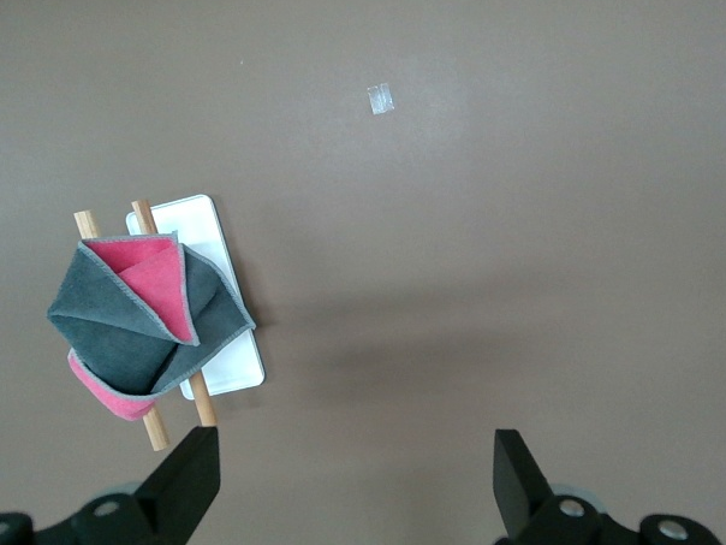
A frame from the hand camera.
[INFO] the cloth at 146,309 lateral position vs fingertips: 0.202 m to the left
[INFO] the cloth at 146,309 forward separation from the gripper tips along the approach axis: 0.241 m
